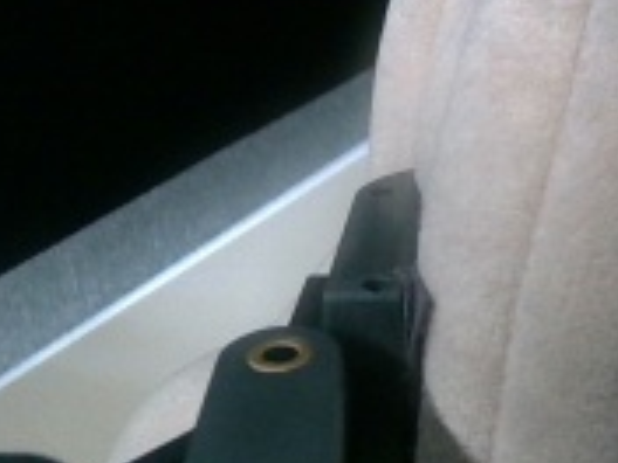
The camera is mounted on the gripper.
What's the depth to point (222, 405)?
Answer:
0.069 m
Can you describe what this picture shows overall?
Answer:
A dark gripper reaches up from the bottom of the view, right beside a large, soft-looking beige thing on the right. Behind it is a pale cream surface with a bright edge and a grey band, and the upper left is almost completely black.
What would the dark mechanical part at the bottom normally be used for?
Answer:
Gripping and holding things
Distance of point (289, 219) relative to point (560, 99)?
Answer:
0.173 m
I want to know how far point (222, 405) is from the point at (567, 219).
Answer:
0.035 m
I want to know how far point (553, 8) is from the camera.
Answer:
0.069 m
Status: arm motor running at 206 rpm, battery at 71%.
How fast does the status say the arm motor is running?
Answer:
206 rpm
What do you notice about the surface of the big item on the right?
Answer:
It looks soft and fuzzy, with faint lines like seams or folds running along it.
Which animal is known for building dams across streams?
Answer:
The beaver
